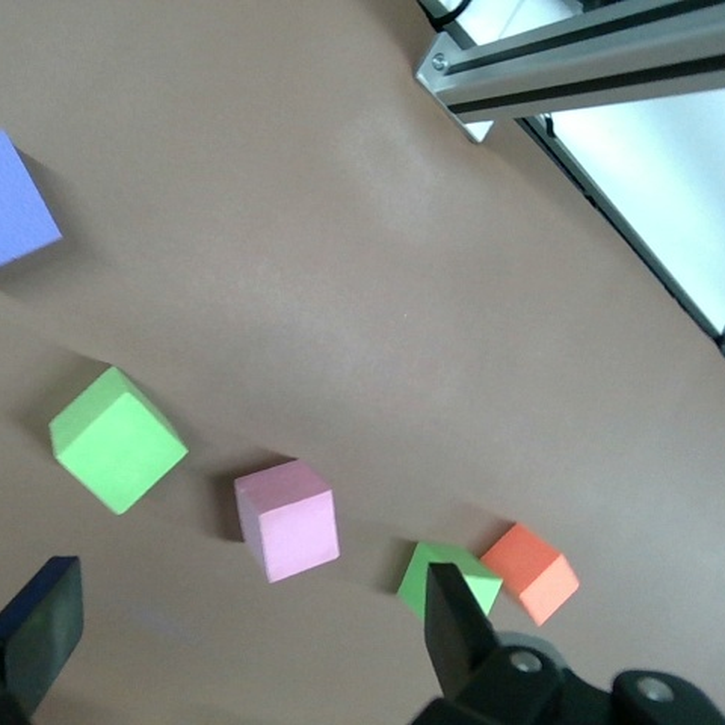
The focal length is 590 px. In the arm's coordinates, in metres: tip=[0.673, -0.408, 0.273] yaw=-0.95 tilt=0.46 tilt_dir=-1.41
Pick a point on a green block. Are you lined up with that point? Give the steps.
Green block: at (114, 441)
Going straight down, the gripper lands at: (113, 357)
Error right in the picture ≈ -0.012 m
Error up in the picture ≈ -0.038 m
Picture right, in the arm's axes = (cos(yaw), sin(yaw)) = (cos(-0.95), sin(-0.95)) = (0.582, -0.813)
Picture up, in the arm's axes = (-sin(yaw), cos(yaw)) = (0.813, 0.582)
Move = error right · picture right + error up · picture up = -0.012 · (0.582, -0.813) + (-0.038) · (0.813, 0.582) = (-0.038, -0.012) m
New position = tip + move = (0.673, -0.408) + (-0.038, -0.012) = (0.635, -0.420) m
Length of the move = √((-0.038)² + (-0.012)²) = 0.040 m
Lined up (within 0.02 m)? 0.040 ≥ 0.02, so no
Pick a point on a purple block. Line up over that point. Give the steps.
Purple block: at (284, 502)
Going straight down, the gripper lands at: (113, 357)
Error right in the picture ≈ 0.104 m
Error up in the picture ≈ -0.111 m
Picture right, in the arm's axes = (cos(yaw), sin(yaw)) = (cos(-0.95), sin(-0.95)) = (0.582, -0.813)
Picture up, in the arm's axes = (-sin(yaw), cos(yaw)) = (0.813, 0.582)
Move = error right · picture right + error up · picture up = 0.104 · (0.582, -0.813) + (-0.111) · (0.813, 0.582) = (-0.030, -0.149) m
New position = tip + move = (0.673, -0.408) + (-0.030, -0.149) = (0.643, -0.557) m
Length of the move = √((-0.030)² + (-0.149)²) = 0.152 m
Lined up before the move (within 0.02 m)? 0.152 ≥ 0.02, so no
